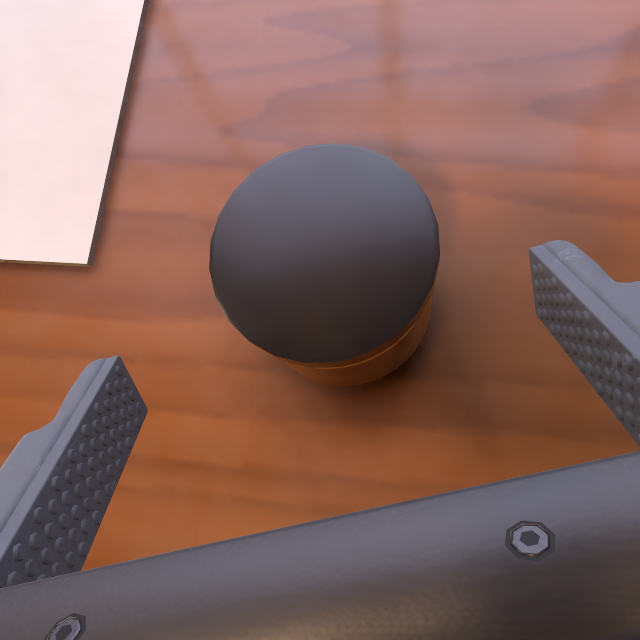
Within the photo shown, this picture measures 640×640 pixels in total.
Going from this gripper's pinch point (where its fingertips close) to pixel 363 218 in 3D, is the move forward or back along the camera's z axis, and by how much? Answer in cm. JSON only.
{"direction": "forward", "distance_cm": 4.8}

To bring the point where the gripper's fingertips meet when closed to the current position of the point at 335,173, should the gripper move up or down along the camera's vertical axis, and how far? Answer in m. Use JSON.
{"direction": "up", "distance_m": 0.058}

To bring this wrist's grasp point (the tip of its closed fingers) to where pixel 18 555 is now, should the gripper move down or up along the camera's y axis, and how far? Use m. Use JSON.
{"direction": "down", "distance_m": 0.037}

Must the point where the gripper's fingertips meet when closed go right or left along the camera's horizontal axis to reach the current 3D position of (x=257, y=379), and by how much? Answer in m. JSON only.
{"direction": "left", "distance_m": 0.031}

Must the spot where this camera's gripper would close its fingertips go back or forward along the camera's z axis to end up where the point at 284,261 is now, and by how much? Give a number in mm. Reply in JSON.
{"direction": "forward", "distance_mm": 49}

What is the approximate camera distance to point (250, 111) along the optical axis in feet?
1.007

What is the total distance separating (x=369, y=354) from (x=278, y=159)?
82mm

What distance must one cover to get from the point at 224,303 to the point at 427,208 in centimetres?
7.9

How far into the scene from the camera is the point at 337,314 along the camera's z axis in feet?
0.635

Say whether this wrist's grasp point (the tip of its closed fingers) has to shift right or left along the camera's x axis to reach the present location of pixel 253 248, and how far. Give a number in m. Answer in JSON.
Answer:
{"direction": "left", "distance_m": 0.026}

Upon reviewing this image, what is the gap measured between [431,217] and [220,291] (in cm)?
7.9

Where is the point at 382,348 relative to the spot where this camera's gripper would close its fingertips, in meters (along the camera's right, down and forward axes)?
(0.020, 0.006, 0.043)

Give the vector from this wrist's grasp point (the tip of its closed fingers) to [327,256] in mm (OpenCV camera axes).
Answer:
(1, -26, 47)

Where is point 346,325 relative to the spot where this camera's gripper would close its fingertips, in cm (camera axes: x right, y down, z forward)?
(0.8, -0.2, 4.0)

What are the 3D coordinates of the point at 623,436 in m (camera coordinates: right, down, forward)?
(0.127, 0.049, 0.236)

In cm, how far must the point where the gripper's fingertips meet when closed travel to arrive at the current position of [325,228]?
6.2

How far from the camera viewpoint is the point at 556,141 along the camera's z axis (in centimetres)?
27.3

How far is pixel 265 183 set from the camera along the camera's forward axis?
0.211 meters

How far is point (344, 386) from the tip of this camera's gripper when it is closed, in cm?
11.2

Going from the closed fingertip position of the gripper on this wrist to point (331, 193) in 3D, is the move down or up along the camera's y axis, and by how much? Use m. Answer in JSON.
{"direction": "up", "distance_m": 0.050}
